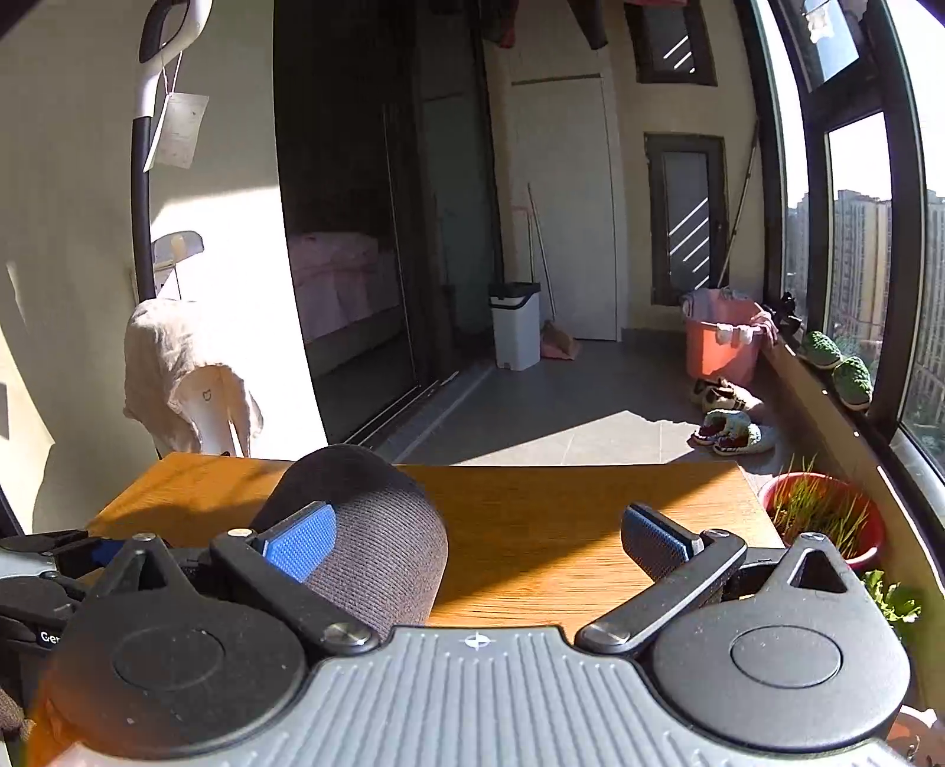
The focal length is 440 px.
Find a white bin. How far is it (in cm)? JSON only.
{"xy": [517, 323], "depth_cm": 200.7}
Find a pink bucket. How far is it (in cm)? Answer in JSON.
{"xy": [710, 358], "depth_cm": 168.0}
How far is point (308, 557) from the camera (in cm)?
10.4
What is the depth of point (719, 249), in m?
2.033
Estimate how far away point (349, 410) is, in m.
1.707
